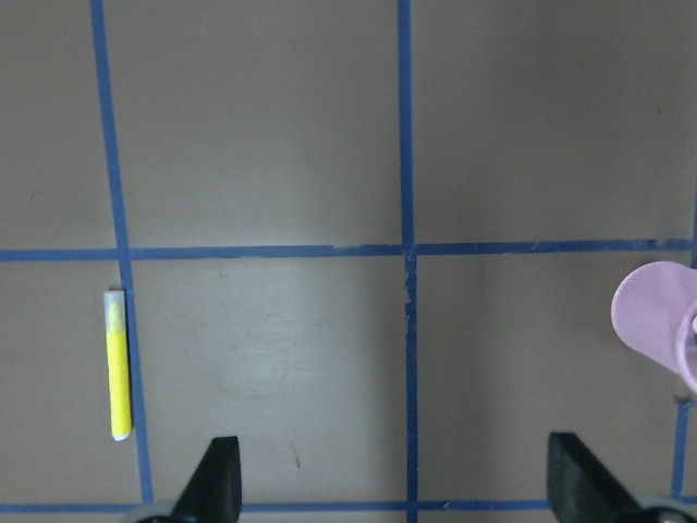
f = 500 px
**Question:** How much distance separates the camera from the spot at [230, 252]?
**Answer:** Its depth is about 16.7 inches.

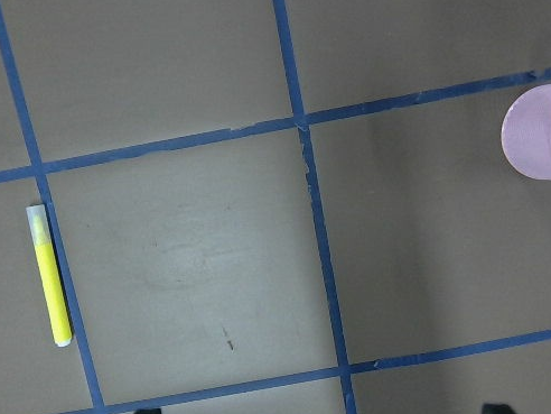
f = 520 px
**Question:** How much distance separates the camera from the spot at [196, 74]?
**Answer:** Its depth is about 18.1 inches.

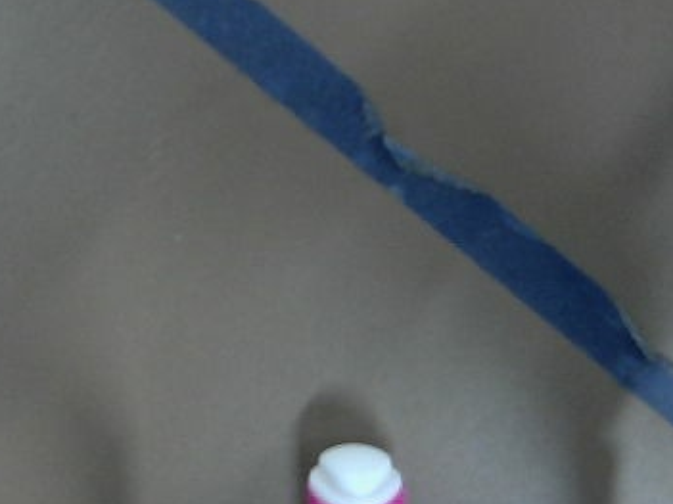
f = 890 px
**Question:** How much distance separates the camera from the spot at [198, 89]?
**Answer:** Its depth is about 5.4 inches.

